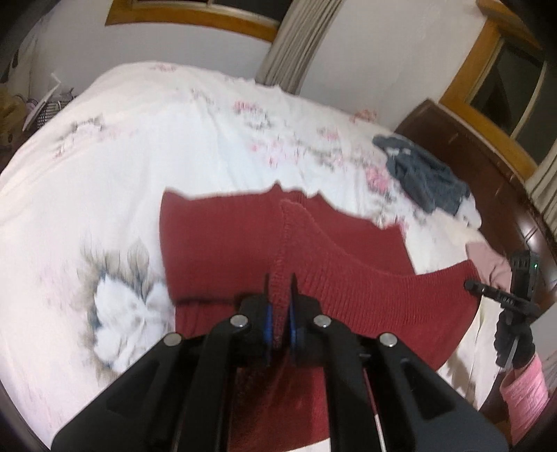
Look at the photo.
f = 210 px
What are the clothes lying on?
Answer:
They are lying on a bed with a white, floral-patterned cover.
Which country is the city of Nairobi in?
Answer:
Kenya
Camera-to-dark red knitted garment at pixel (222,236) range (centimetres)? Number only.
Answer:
30.1
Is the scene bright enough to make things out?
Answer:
Yes, the scene is well lit and things are easy to make out.
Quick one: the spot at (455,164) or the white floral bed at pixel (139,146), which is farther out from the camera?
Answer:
spot at (455,164)
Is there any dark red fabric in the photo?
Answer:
Yes, there is.
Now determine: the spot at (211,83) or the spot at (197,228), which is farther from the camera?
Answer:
spot at (211,83)
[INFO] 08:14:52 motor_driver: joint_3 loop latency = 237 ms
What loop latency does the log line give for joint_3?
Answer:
The log gives a loop latency of 237 ms for joint_3.
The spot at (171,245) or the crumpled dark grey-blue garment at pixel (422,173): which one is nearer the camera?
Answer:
spot at (171,245)
